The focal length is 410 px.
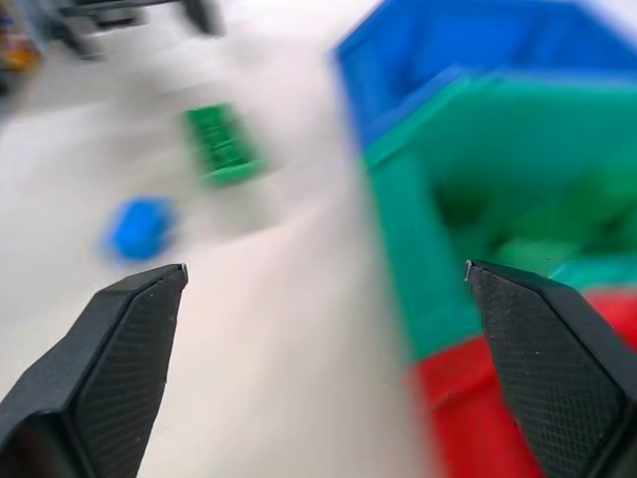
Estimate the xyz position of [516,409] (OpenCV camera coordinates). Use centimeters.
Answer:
(3.9, 3.3, 8.0)

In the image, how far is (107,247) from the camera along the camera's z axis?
0.687 feet

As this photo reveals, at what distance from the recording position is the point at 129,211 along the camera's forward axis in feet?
0.70

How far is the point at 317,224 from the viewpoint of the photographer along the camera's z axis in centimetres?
23.7

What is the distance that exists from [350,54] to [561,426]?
26.9 centimetres

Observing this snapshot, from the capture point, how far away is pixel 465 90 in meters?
0.18

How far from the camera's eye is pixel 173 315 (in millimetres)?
92

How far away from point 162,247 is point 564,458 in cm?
19.9

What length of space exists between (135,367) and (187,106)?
0.26 metres

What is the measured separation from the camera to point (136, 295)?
0.243 feet

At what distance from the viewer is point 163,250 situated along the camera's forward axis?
0.22 metres

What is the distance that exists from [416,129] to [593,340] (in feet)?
0.48

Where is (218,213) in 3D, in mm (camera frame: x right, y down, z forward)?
(-59, -15, 242)

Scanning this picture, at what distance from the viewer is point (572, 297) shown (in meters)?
0.07

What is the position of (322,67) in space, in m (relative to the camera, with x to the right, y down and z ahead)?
(0.004, -0.144, 0.345)

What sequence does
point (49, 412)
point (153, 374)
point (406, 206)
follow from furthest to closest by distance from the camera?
point (406, 206) > point (153, 374) > point (49, 412)

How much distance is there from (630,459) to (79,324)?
0.276 feet

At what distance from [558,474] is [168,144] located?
0.26 meters

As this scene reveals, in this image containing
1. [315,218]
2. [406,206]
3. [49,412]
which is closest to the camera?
[49,412]

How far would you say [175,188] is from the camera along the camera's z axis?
9.72 inches

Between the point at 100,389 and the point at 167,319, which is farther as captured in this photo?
the point at 167,319

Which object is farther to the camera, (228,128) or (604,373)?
(228,128)
